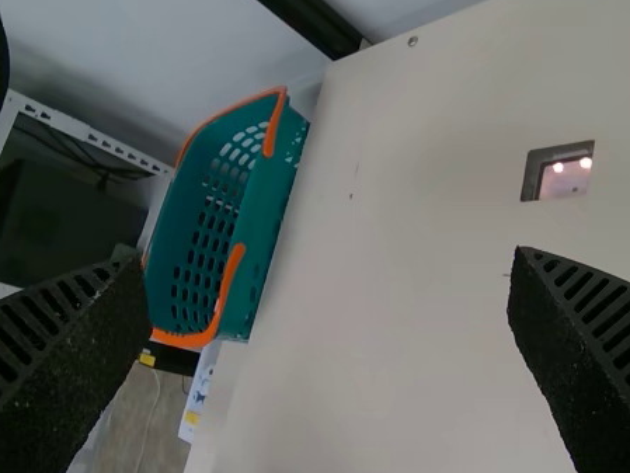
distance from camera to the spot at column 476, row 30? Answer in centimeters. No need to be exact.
About 61 cm from the camera.

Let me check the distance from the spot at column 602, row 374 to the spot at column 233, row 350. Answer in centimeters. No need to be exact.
Estimated: 85 cm.

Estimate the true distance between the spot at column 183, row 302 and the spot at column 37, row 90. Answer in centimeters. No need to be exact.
Around 79 cm, point to point.

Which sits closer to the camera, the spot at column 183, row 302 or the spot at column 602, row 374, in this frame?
Pretty sure it's the spot at column 602, row 374.

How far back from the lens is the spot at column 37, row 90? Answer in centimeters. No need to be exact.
Roughly 140 cm from the viewpoint.

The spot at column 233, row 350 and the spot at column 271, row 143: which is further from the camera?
I think the spot at column 233, row 350.

